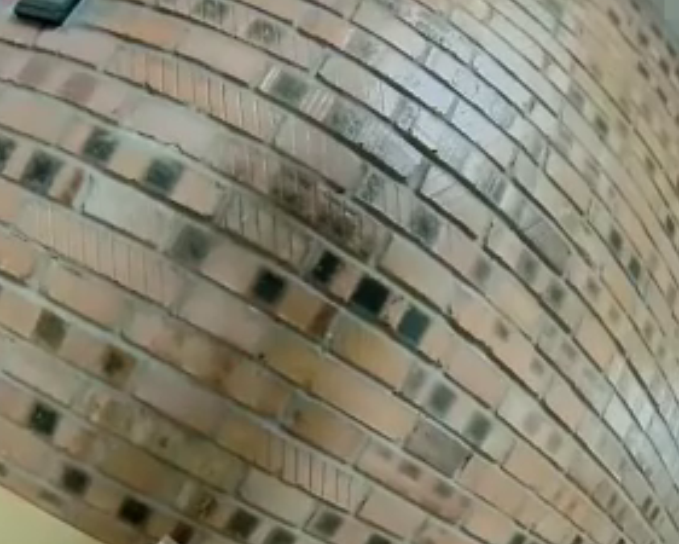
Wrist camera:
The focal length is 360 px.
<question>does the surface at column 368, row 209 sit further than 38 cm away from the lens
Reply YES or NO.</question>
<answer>YES</answer>
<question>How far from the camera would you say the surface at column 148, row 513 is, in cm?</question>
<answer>36.9 cm</answer>
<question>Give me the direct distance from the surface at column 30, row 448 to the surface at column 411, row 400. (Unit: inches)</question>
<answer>21.6 in</answer>
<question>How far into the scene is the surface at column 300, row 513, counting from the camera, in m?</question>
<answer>0.445 m</answer>
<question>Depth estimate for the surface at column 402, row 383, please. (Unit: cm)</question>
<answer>51.1 cm</answer>
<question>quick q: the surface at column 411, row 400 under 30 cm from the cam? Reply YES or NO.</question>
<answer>NO</answer>
